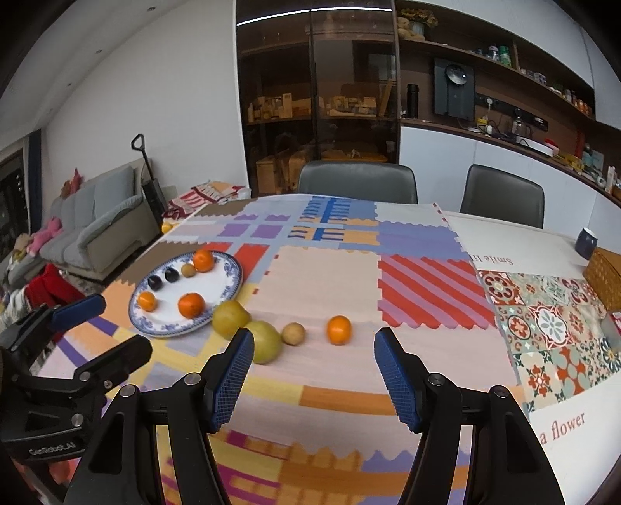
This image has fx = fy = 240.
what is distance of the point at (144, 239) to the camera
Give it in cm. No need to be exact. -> approximately 179 centimeters
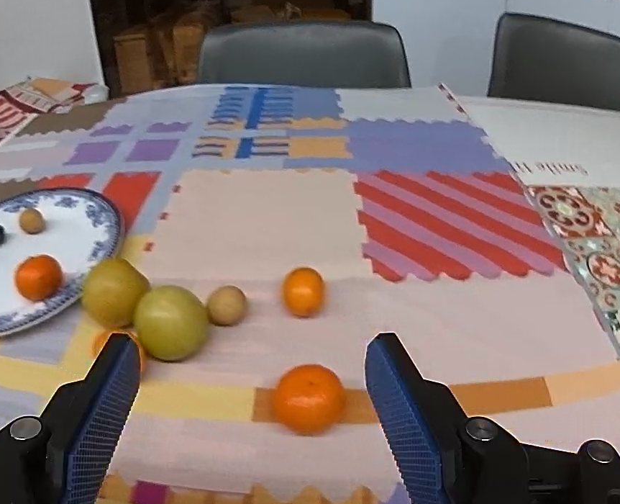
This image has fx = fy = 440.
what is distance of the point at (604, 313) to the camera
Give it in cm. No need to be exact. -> approximately 31 centimeters
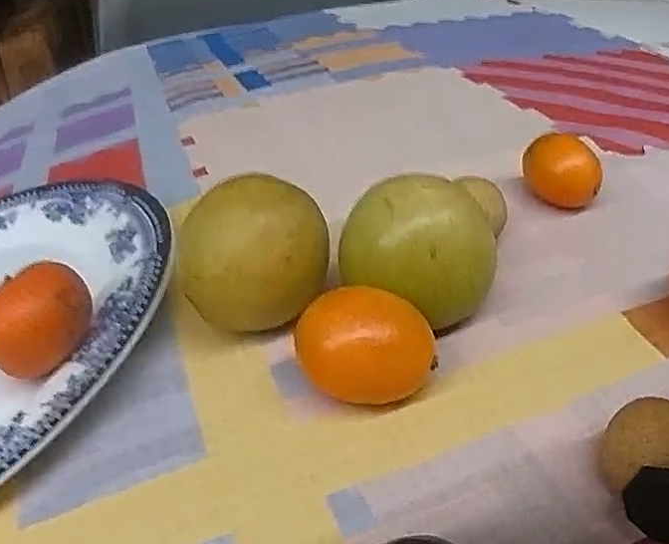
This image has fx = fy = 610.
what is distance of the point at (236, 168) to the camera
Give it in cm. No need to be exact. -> approximately 31 centimeters
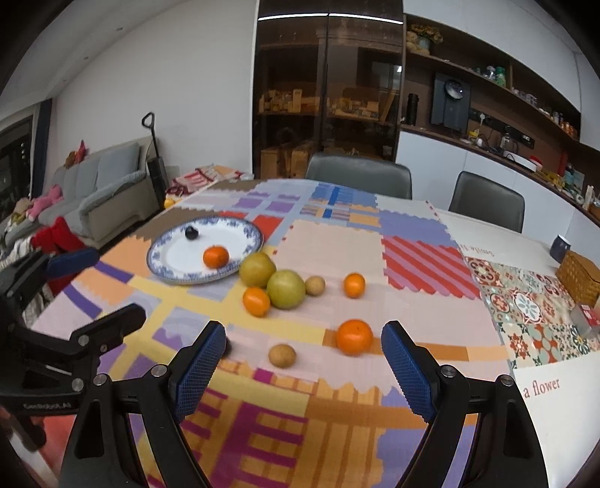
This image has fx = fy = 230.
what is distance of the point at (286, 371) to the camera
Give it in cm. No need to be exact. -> approximately 22 centimeters
